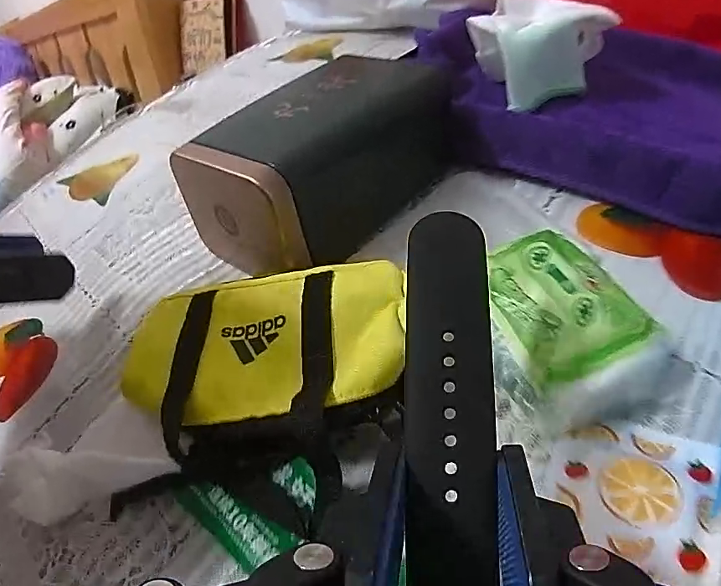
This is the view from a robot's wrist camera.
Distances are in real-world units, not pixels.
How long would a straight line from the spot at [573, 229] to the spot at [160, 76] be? It comes to 94.1 cm.
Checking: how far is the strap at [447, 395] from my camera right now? It's 11.4 cm away.
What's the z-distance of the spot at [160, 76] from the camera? 91.3 cm, roughly.
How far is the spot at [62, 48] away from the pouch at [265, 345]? Straight line: 152.9 cm.
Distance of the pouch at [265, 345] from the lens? Approximately 17.4 cm.
